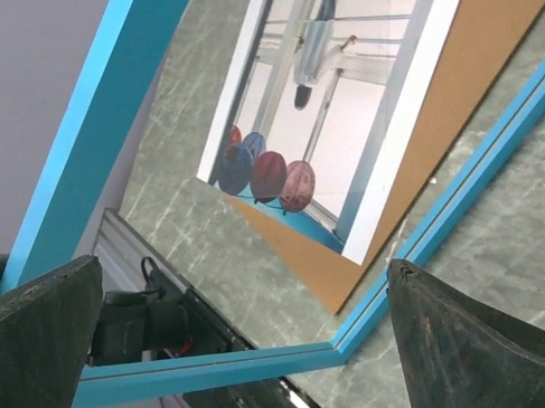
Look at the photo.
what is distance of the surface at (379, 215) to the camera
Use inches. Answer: It's about 18.5 in away.
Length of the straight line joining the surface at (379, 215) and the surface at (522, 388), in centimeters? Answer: Around 40.5 cm.
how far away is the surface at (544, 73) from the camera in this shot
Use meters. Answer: Somewhere near 0.370 m.
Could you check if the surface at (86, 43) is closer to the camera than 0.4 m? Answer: no
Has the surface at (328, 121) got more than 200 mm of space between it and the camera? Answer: yes
